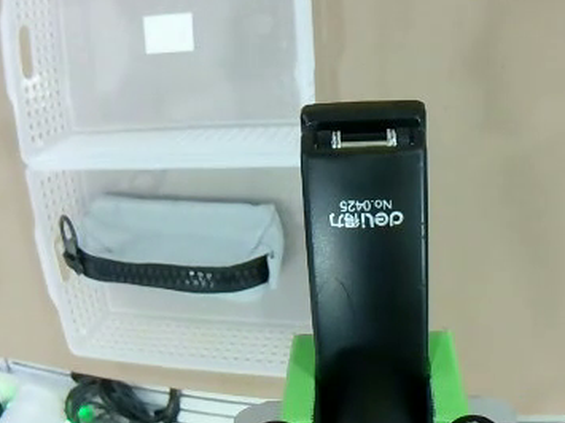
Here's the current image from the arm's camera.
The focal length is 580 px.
**Question:** Compared to point <140, 275>, how much farther from the lens is point <252, 296>? Report lengths in millimeters. Just the number.
**Answer:** 78

**Question:** Compared to point <484, 70>, how much farther from the lens is point <120, 32>? Report lengths in millimeters. Just the number.
**Answer:** 72

**Question:** If you stretched a string from point <140, 275> straight to point <484, 70>, how long would it be? Report lengths in millimeters. Just the number.
**Answer:** 350

**Question:** Compute the depth of point <118, 256> in camera coordinates. Report lengths in millimeters. Just the number.
**Answer:** 534

